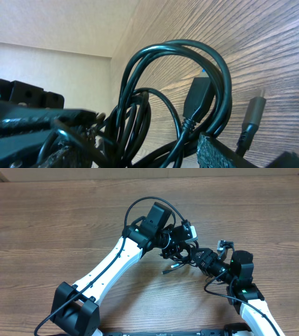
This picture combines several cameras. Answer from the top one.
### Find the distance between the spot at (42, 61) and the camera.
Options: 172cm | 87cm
87cm

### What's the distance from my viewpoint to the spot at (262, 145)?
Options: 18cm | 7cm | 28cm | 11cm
18cm

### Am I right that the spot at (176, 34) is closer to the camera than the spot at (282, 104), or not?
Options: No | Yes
No

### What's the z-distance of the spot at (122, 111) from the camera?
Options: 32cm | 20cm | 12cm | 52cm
12cm

